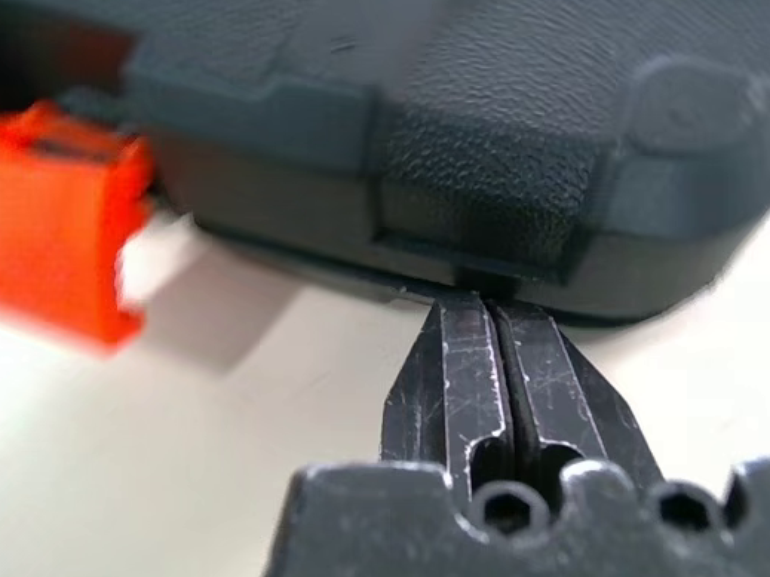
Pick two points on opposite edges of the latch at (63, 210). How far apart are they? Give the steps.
Real span ≈ 3.9 cm
Endpoints: (63, 114), (63, 335)
Span in the image = 335 − 114 = 221 px
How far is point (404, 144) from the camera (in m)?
0.08
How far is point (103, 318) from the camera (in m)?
0.10
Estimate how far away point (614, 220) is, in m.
0.08
